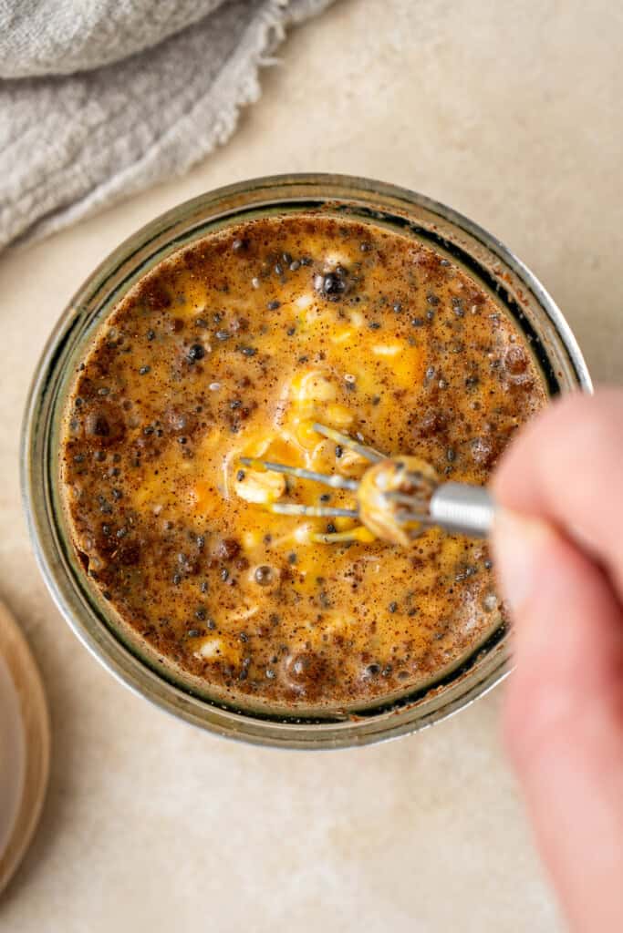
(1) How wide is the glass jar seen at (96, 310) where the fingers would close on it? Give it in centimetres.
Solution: About 9.1 cm.
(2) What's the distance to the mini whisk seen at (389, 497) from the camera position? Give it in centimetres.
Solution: 20.0 cm or so.
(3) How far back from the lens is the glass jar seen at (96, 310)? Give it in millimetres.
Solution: It's roughly 253 mm from the lens.
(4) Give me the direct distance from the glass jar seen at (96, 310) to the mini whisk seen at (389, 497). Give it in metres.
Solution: Somewhere around 0.077 m.
